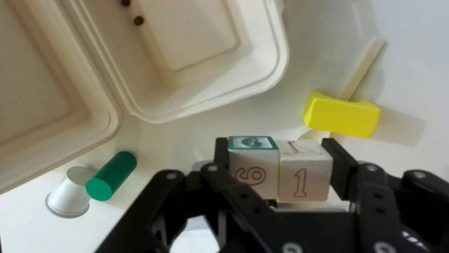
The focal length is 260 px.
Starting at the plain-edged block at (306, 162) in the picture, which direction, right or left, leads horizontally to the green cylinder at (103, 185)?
left
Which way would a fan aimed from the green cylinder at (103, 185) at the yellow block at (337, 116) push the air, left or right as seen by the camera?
right
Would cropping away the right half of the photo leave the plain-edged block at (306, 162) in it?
no
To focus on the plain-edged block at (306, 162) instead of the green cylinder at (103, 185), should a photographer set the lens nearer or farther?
nearer
